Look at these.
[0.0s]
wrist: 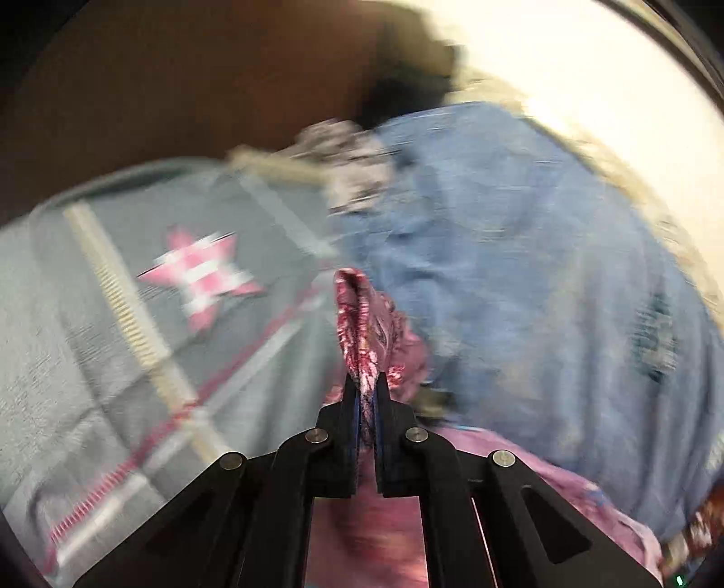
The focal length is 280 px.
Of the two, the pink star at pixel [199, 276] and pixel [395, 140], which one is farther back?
pixel [395, 140]

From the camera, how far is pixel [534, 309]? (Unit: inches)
10.3 inches

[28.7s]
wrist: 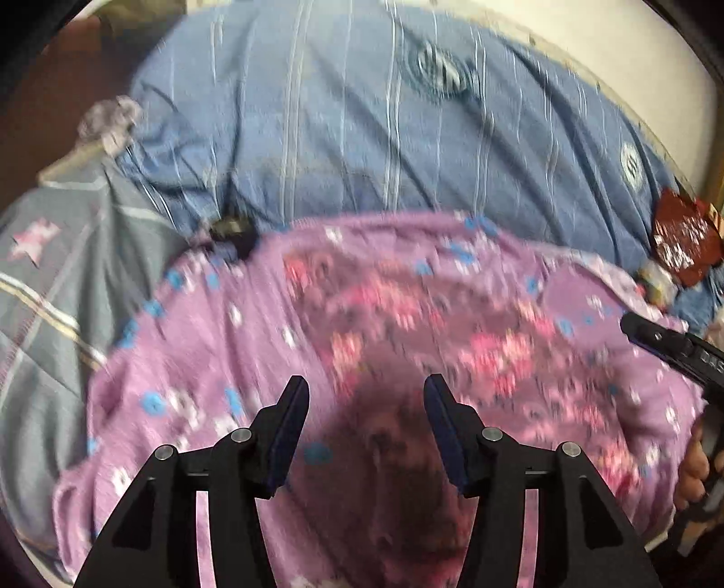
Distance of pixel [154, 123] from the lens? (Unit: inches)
9.9 inches

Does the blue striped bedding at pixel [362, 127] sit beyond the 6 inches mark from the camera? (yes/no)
yes

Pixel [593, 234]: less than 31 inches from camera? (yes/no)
yes

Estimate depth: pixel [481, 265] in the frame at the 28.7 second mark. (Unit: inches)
14.6 inches

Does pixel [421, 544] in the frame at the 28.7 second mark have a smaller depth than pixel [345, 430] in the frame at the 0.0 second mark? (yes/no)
no

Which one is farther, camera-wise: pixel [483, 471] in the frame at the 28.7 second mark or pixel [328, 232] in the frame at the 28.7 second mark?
pixel [328, 232] in the frame at the 28.7 second mark

